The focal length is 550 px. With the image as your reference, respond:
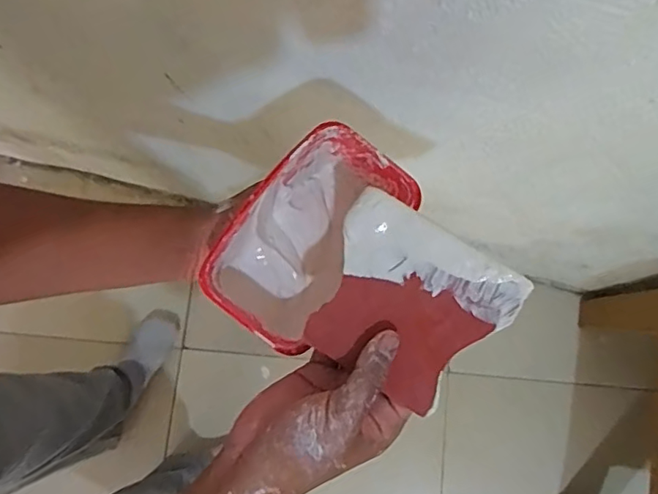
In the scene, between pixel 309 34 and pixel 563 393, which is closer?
pixel 309 34

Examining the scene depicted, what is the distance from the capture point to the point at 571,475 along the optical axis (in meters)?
1.151

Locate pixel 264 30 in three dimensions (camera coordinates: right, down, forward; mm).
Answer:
(-60, -204, 525)

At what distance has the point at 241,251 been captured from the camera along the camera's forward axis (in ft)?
1.425

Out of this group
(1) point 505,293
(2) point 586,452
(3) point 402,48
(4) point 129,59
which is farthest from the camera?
(2) point 586,452

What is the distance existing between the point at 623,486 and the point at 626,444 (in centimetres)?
9.8

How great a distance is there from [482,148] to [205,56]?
0.327 meters

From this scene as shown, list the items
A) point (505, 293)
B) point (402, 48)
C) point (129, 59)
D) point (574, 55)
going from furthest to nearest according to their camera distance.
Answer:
1. point (129, 59)
2. point (402, 48)
3. point (574, 55)
4. point (505, 293)

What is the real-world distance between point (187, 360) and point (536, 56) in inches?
41.14

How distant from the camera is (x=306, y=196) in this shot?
468 mm

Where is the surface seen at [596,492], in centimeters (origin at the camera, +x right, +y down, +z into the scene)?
(57.2, 52.4, 114.0)

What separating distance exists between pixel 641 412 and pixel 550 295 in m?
0.318

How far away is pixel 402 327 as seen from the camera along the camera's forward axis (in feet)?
1.152

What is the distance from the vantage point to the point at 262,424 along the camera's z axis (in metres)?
0.336

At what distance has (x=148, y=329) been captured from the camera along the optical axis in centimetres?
128.9

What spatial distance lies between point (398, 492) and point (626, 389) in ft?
1.782

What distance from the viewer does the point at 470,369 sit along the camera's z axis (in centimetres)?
125.0

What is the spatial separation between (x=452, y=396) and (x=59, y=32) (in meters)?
1.020

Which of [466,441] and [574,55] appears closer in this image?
[574,55]

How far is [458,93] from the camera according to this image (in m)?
0.532

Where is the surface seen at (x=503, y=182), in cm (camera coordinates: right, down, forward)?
(22.8, -8.3, 70.3)

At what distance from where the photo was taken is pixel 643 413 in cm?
117.1

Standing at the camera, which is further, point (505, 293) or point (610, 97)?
point (610, 97)
